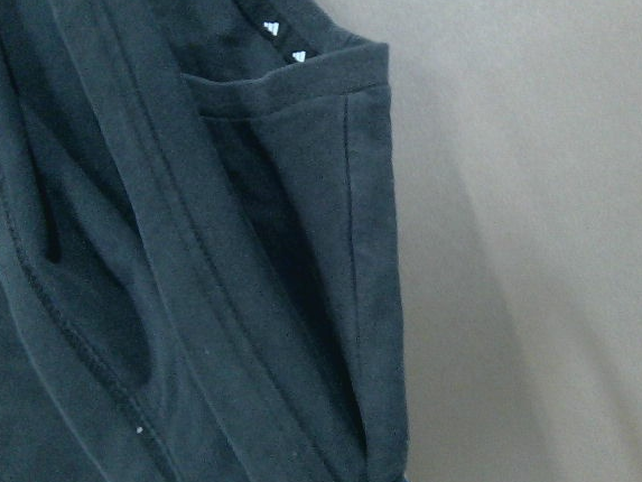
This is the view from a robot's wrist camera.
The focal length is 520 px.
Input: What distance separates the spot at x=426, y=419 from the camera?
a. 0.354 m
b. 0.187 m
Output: b. 0.187 m
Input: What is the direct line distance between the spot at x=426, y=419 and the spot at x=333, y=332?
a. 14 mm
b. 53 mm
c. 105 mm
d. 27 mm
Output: b. 53 mm
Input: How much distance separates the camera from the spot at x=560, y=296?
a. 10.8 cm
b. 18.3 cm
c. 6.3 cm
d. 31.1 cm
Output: b. 18.3 cm
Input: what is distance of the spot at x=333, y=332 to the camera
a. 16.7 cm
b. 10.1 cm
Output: a. 16.7 cm
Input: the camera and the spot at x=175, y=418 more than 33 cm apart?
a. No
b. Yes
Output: a. No
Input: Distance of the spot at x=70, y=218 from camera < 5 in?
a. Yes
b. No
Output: b. No
